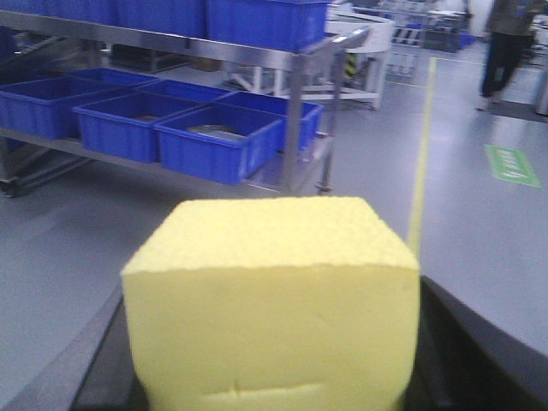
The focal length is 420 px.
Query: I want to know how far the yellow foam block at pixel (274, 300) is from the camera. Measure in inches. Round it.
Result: roughly 3 in
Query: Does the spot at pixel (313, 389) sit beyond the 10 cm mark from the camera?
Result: no
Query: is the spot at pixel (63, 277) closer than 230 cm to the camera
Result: yes
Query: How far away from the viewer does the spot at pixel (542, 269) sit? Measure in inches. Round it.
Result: roughly 74 in
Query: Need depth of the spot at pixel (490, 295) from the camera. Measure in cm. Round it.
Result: roughly 170 cm
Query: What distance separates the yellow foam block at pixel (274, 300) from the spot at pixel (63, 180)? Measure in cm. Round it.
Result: roughly 251 cm
